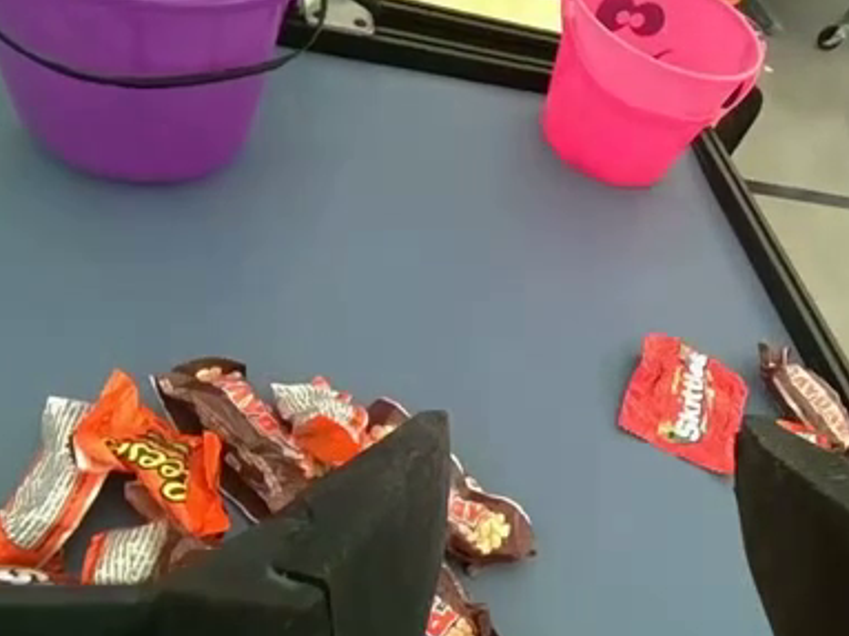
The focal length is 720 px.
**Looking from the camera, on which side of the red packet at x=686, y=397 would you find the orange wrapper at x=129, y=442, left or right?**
Left

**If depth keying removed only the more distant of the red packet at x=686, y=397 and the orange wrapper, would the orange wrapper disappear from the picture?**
No

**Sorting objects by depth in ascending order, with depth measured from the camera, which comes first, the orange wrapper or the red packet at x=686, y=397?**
The orange wrapper

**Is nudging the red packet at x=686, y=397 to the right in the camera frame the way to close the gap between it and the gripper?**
No

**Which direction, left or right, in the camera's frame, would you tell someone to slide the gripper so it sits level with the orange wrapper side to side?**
Left

